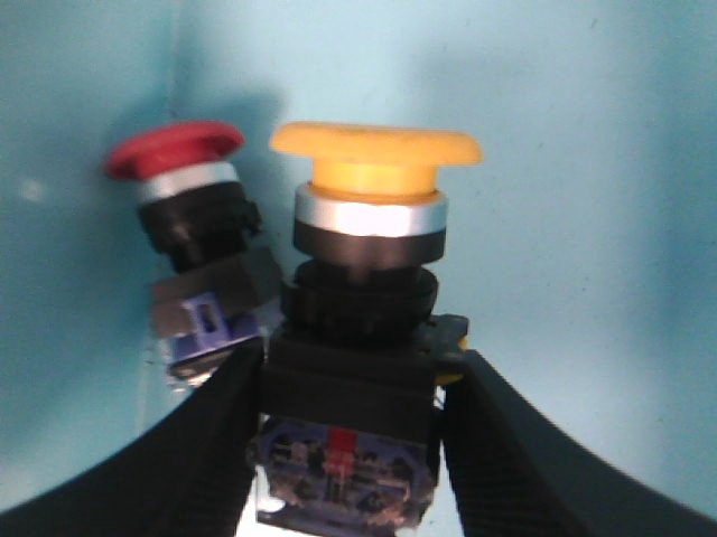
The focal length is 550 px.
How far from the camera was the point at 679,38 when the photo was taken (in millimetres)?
180

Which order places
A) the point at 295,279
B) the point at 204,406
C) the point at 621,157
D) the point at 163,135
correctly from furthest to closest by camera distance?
the point at 621,157
the point at 163,135
the point at 295,279
the point at 204,406

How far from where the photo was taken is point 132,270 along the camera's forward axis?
17.8 centimetres

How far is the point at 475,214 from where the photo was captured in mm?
185

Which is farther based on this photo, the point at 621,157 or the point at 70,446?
the point at 621,157

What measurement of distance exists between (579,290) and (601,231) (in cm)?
2.0

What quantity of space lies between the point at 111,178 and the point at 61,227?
0.078 ft

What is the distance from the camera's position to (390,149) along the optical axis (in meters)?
0.09

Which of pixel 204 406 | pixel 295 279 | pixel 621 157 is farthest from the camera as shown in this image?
pixel 621 157

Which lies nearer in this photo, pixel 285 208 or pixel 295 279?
pixel 295 279

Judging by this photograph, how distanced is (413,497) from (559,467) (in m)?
0.02

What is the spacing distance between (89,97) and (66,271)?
1.89 inches

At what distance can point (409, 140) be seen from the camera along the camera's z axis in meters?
0.09

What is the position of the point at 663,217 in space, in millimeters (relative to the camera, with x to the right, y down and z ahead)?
(99, -12, 178)

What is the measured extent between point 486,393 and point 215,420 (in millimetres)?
44

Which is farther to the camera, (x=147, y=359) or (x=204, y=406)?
(x=147, y=359)

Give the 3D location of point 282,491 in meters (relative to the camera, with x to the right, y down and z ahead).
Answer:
(-0.008, 0.028, 0.065)

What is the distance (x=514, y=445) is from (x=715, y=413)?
135 mm

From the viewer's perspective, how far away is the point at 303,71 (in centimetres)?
19.3

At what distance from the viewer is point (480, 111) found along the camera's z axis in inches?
7.34

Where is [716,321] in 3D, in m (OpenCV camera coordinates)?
(0.114, 0.021, 0.176)

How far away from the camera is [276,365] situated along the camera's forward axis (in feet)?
0.33

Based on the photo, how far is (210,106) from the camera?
0.640 feet
